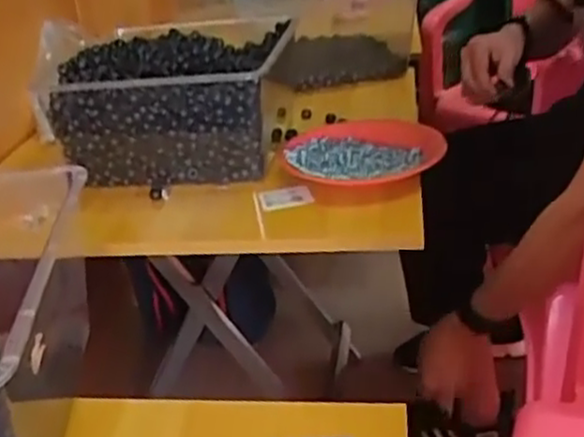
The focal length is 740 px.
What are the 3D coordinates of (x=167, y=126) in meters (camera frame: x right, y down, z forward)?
(-0.148, -0.109, 0.879)

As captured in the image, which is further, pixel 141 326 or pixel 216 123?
pixel 141 326

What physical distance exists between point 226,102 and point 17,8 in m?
0.73

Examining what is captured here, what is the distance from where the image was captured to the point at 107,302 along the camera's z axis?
1285 mm

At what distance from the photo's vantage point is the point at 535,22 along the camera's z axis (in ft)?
3.48

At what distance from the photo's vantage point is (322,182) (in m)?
0.84

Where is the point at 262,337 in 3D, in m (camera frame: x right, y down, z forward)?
(-0.055, 0.226, 1.401)

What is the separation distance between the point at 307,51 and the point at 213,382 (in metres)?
0.60

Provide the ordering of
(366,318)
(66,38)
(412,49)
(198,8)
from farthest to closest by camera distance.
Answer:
(198,8) → (366,318) → (412,49) → (66,38)

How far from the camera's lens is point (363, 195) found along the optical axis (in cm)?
82.9

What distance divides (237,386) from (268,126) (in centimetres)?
40.2

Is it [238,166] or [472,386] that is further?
[472,386]

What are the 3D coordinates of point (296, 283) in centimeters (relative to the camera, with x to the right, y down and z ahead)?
(0.9, 12.4, 142.1)

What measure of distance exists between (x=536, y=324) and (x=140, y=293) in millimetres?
660

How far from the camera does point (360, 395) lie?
132.6 centimetres

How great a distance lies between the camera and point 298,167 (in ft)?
2.94

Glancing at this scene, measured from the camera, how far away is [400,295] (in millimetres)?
1451

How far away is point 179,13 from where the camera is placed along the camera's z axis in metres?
2.17

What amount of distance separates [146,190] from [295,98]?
0.34 metres

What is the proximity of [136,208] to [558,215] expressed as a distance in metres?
0.48

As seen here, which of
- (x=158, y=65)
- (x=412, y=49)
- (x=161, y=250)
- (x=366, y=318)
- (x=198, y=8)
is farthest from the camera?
(x=198, y=8)

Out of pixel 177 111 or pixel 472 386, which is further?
pixel 472 386

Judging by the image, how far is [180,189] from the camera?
0.91 meters
